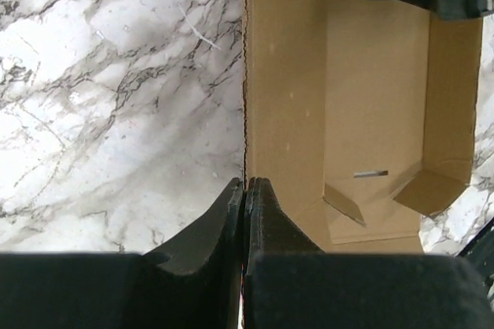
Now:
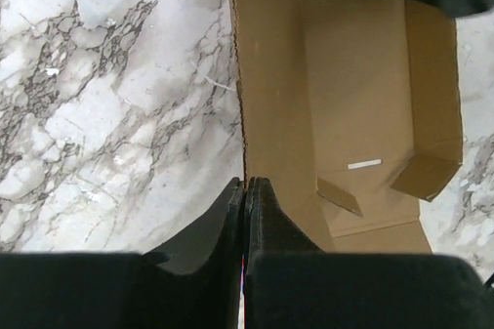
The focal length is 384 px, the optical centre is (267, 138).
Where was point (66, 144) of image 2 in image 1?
[15, 67]
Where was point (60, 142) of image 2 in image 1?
[7, 62]
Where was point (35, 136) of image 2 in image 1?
out of view
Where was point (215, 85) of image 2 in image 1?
[201, 39]
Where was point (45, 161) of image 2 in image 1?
out of view
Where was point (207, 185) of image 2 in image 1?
[172, 145]
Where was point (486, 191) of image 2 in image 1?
hidden
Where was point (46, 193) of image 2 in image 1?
out of view
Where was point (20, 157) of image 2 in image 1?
out of view
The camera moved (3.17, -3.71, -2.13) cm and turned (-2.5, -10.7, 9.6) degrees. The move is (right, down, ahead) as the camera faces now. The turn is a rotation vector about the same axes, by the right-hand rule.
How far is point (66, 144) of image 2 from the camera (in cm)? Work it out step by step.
Same point in image 1: (15, 67)
Lens distortion: small
Corrected for the turn = (15, 67) rotated by (2.5, 10.7, -9.6) degrees = (97, 91)
Parallax in y = 91 - 144 = -53 px
Pixels from centre = 91 - 138 = -47 px
Depth = (focal length * move down - pixels from centre * move ahead) / parallax = (384 * (-3.71) - (-47) * (-2.13)) / (-53) = (-1424.64 - 100.11) / (-53) = -1524.75 / (-53) = 28.8 cm
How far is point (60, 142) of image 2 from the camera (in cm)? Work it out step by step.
Same point in image 1: (7, 62)
Lens distortion: small
Corrected for the turn = (7, 62) rotated by (2.5, 10.7, -9.6) degrees = (90, 88)
Parallax in y = 88 - 142 = -54 px
Pixels from centre = 88 - 138 = -50 px
Depth = (focal length * move down - pixels from centre * move ahead) / parallax = (384 * (-3.71) - (-50) * (-2.13)) / (-54) = (-1424.64 - 106.5) / (-54) = -1531.14 / (-54) = 28.4 cm
